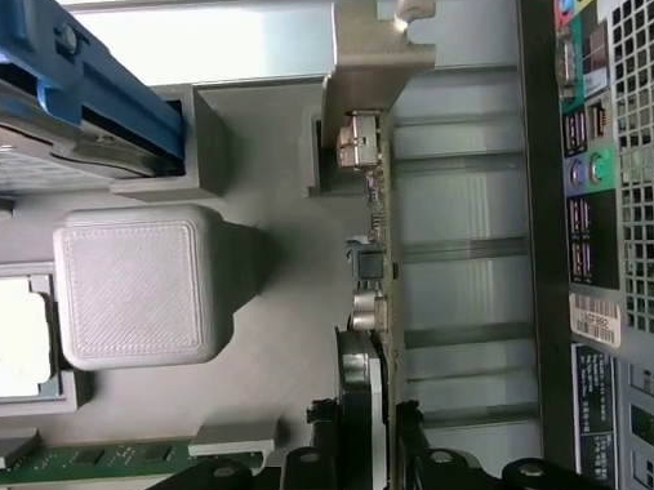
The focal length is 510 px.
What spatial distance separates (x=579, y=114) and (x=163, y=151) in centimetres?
15.9

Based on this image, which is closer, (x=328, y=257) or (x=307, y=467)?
(x=307, y=467)

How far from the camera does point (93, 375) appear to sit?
230mm

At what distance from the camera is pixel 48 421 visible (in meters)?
0.23

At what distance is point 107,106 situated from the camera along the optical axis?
12.6cm

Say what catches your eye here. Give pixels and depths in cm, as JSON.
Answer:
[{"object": "gpu", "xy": [366, 365], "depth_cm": 14.2}]

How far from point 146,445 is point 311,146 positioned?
0.502 feet

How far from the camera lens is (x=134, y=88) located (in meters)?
0.15

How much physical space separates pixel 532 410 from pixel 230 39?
0.22 m

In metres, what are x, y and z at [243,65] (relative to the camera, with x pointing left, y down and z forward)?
(0.038, -0.082, 0.235)

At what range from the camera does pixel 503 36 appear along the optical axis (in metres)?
0.23

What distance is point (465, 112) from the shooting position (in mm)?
235

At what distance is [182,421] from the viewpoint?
233 mm

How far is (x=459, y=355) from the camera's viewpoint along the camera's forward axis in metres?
0.24

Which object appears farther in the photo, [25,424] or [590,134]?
[25,424]

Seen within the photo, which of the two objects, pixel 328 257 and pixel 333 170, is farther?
pixel 328 257

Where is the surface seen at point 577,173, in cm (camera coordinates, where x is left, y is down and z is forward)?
(-10.2, -2.9, 20.5)

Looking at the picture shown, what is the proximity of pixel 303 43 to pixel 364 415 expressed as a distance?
0.17 metres
